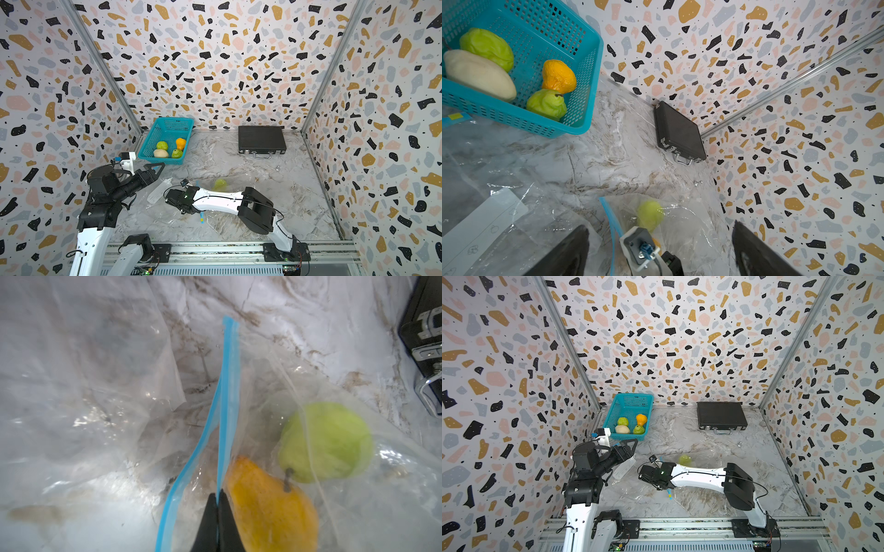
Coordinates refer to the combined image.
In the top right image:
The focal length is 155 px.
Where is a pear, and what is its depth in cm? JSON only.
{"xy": [649, 215], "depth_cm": 43.5}
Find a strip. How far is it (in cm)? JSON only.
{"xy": [612, 216], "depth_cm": 35.4}
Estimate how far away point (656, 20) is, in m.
0.482
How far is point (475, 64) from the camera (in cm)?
24.3
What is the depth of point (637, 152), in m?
0.530
